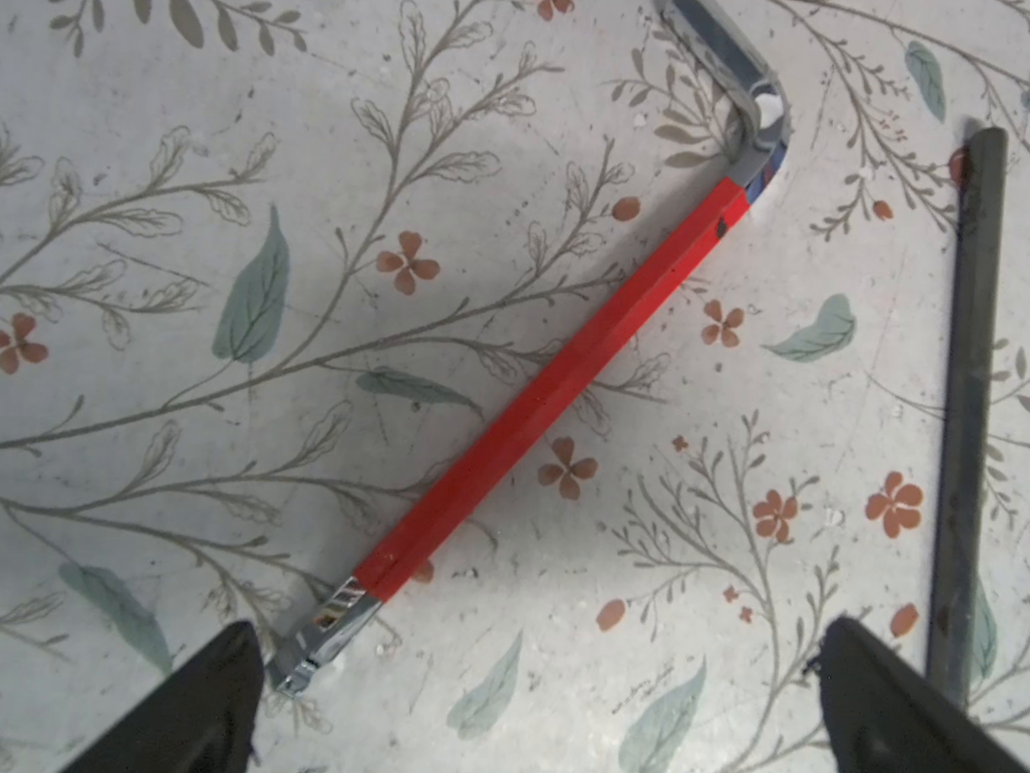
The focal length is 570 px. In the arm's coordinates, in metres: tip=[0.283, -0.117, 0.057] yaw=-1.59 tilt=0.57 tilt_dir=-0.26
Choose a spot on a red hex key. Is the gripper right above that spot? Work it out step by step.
Red hex key: pixel (553, 384)
Spot straight below the gripper: (505, 566)
Error right in the picture ≈ 0.010 m
Error up in the picture ≈ 0.041 m
Picture right, in the arm's axes = (cos(yaw), sin(yaw)) = (cos(-1.59), sin(-1.59)) = (-0.019, -1.000)
Picture up, in the arm's axes = (-sin(yaw), cos(yaw)) = (1.000, -0.019)
Move = error right × picture right + error up × picture up = 0.010 × (-0.019, -1.000) + 0.041 × (1.000, -0.019) = (0.041, -0.011) m
New position = tip + move = (0.283, -0.117) + (0.041, -0.011) = (0.324, -0.128) m
Length of the move = √(0.041² + (-0.011)²) = 0.042 m
Lined up (within 0.02 m)? 0.042 ≥ 0.02, so no
